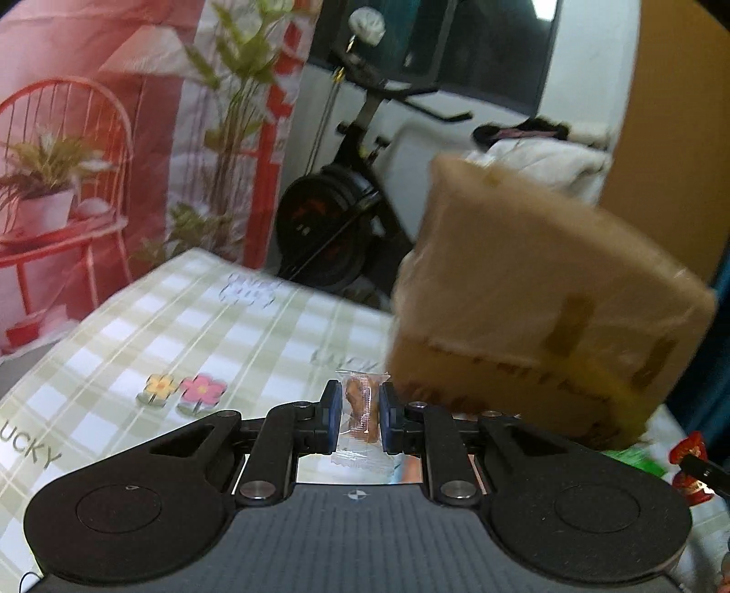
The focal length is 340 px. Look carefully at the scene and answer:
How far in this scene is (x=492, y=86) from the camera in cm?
100.8

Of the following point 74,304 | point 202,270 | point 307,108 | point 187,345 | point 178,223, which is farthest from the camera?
point 307,108

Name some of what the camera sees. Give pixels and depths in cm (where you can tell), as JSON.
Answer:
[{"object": "taped cardboard box", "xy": [539, 300], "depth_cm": 20.7}, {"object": "small clear-wrapped brown snack", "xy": [360, 403]}, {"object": "exercise bike", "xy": [337, 219], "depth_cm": 113.8}, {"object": "checked tablecloth", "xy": [192, 337], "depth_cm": 32.1}, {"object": "red packet", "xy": [690, 444]}]

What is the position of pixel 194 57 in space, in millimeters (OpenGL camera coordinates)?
(-377, 570, -547)

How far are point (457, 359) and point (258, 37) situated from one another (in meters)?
0.884

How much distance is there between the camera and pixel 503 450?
0.070 metres

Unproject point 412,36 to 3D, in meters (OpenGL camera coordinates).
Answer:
(0.231, 1.167, -1.101)

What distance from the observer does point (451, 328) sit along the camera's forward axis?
0.757 ft

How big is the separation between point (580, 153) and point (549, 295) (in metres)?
0.665

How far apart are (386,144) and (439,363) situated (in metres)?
0.946

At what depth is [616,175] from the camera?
467mm

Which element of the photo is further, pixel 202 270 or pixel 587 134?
pixel 587 134

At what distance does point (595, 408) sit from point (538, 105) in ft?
3.770

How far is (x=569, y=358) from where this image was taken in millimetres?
221

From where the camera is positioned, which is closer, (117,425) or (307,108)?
(117,425)

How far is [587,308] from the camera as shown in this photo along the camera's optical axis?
7.97 inches

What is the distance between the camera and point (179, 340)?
31.1cm

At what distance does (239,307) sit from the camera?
0.392m
